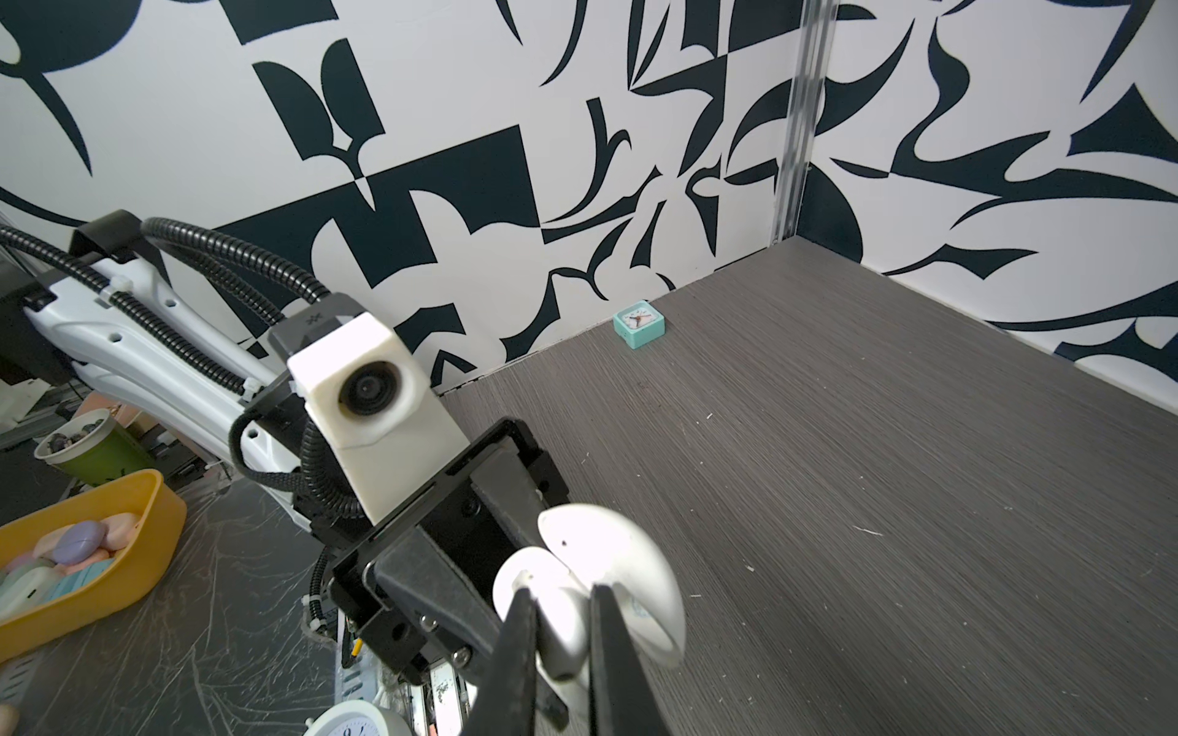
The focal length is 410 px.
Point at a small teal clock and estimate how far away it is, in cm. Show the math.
Location: (640, 323)
Opposite edges: (619, 334), (660, 313)
Apparent size = sqrt((660 - 619)**2 + (334 - 313)**2) = 46 px
True size ~ 6.9 cm
Distance = focal length * true size / apparent size = 410 * 6.9 / 46 = 61.5 cm
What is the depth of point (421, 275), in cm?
60.4
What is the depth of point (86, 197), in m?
0.424
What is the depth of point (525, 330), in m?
0.725
